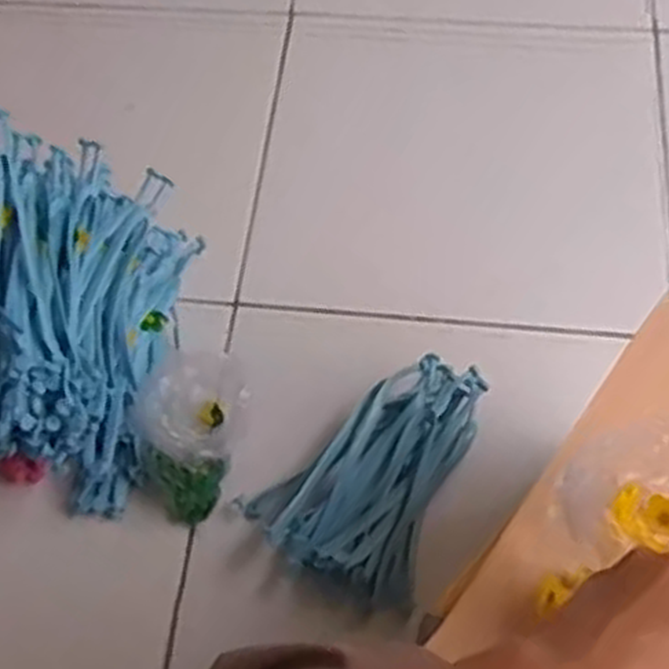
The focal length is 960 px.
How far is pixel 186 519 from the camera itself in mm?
759

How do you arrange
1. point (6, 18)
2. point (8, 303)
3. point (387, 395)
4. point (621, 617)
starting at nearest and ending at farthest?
point (621, 617) → point (8, 303) → point (387, 395) → point (6, 18)

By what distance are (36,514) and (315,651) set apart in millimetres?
456

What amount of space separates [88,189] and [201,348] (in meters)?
0.164

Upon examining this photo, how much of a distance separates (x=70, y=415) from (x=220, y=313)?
0.197 meters

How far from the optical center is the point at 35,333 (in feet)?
2.271

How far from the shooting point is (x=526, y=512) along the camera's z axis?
19.69 inches

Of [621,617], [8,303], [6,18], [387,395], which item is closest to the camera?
[621,617]

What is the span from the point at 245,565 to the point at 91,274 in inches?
10.15

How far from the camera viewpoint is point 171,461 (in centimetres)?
74.6

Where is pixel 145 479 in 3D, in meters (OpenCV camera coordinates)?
(-0.152, 0.117, 0.765)

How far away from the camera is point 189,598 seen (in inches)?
29.24

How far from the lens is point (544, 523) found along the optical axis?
0.492 metres

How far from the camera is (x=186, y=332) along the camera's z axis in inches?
32.46

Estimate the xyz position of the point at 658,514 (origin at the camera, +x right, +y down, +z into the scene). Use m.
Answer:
(0.167, 0.093, 0.500)

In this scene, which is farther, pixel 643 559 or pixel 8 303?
pixel 8 303

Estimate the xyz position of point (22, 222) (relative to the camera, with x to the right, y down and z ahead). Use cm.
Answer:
(-23.3, -8.4, 71.2)

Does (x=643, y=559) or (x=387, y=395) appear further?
(x=387, y=395)

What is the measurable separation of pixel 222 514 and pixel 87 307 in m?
0.194

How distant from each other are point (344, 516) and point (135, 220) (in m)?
0.292

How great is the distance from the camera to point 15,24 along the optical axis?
107.6 centimetres

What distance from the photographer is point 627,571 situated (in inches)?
15.00

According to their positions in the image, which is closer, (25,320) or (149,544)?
(25,320)
